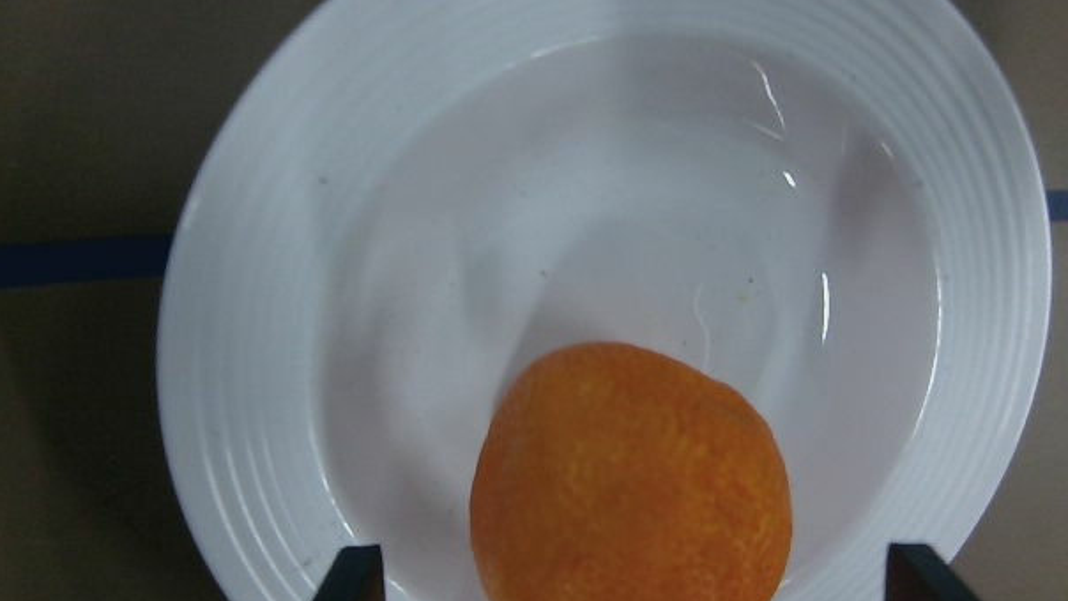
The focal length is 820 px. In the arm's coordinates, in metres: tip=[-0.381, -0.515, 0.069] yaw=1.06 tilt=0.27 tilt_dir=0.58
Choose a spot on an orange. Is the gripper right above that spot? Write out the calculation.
Orange: at (632, 515)
Going straight down, the gripper lands at: (611, 537)
Gap right in the image ≈ 0.005 m
Gap up in the image ≈ 0.004 m
Image right, in the arm's axes = (cos(yaw), sin(yaw)) = (cos(1.06), sin(1.06)) = (0.489, 0.872)
Image up, in the arm's axes = (-sin(yaw), cos(yaw)) = (-0.872, 0.489)
Move = gap right × image right + gap up × image up = 0.005 × (0.489, 0.872) + 0.004 × (-0.872, 0.489) = (-0.001, 0.006) m
Target = tip + move = (-0.381, -0.515) + (-0.001, 0.006) = (-0.382, -0.509) m
Distance to move = √((-0.001)² + 0.006²) = 0.006 m
Lined up (within 0.02 m)? 0.006 < 0.02, so yes
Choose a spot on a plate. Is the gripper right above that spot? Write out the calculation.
Plate: at (667, 114)
Going straight down, the gripper lands at: (611, 537)
Gap right in the image ≈ 0.028 m
Gap up in the image ≈ 0.083 m
Image right, in the arm's axes = (cos(yaw), sin(yaw)) = (cos(1.06), sin(1.06)) = (0.489, 0.872)
Image up, in the arm's axes = (-sin(yaw), cos(yaw)) = (-0.872, 0.489)
Move = gap right × image right + gap up × image up = 0.028 × (0.489, 0.872) + 0.083 × (-0.872, 0.489) = (-0.059, 0.065) m
Target = tip + move = (-0.381, -0.515) + (-0.059, 0.065) = (-0.440, -0.450) m
Distance to move = √((-0.059)² + 0.065²) = 0.088 m
Lined up (within 0.02 m)? 0.088 ≥ 0.02, so no
